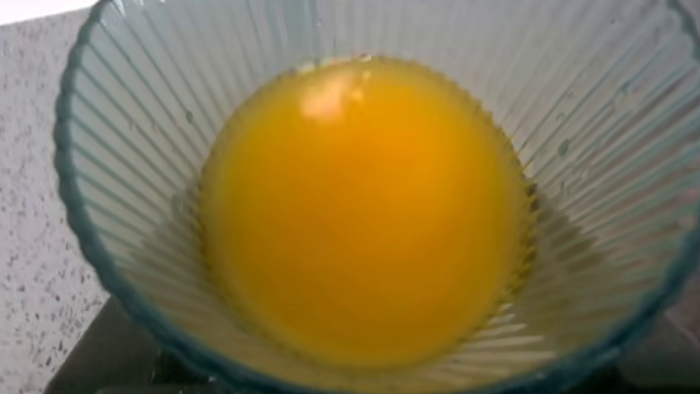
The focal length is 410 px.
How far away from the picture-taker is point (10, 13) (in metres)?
0.263

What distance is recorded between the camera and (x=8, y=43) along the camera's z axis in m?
0.258

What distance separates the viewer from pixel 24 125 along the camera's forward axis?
23.0 centimetres

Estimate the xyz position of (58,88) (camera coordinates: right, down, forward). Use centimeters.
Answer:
(-18.0, -6.7, 24.0)

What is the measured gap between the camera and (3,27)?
265mm

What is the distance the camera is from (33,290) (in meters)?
0.189

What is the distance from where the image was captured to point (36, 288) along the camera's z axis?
18.9 cm

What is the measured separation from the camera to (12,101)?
23.8 cm

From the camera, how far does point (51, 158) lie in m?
0.220

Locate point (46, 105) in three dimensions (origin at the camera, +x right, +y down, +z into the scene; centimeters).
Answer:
(-18.5, -5.6, 23.6)

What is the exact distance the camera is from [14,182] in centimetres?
21.4

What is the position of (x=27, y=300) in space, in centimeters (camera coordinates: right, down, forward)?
(-15.5, 5.0, 18.7)
